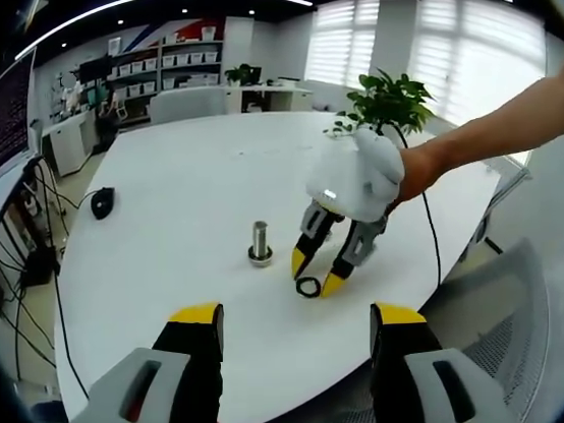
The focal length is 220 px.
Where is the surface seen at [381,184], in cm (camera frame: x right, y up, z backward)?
(7.5, 2.0, -15.0)

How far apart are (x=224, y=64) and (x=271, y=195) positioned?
4573 mm

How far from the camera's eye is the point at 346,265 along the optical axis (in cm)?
23.6

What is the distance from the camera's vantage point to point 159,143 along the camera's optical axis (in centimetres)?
69.3

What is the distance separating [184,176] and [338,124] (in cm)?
69.1

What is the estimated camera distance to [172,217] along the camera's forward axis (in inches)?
14.60

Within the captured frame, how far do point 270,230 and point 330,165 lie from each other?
21.7 cm

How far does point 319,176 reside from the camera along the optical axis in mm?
176

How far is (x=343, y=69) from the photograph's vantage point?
9.618ft

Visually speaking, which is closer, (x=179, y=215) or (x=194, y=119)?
(x=179, y=215)

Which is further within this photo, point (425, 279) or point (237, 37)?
point (237, 37)

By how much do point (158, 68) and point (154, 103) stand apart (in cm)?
363.2

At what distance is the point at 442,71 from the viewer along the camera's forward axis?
1587mm

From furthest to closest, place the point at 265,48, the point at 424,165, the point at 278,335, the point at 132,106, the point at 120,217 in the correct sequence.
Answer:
1. the point at 265,48
2. the point at 132,106
3. the point at 120,217
4. the point at 278,335
5. the point at 424,165

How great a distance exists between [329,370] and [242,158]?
55.9 cm

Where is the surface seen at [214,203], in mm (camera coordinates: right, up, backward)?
(-135, 15, -416)

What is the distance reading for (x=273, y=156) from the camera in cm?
63.1

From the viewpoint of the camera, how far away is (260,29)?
3613mm

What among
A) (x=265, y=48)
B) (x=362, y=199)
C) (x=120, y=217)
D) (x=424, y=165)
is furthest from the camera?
(x=265, y=48)

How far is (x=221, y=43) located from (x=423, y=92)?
14.750 feet

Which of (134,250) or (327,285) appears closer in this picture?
(327,285)

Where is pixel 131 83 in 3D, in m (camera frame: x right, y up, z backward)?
(-2.986, 2.504, -2.915)

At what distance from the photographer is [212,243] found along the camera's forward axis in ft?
1.083
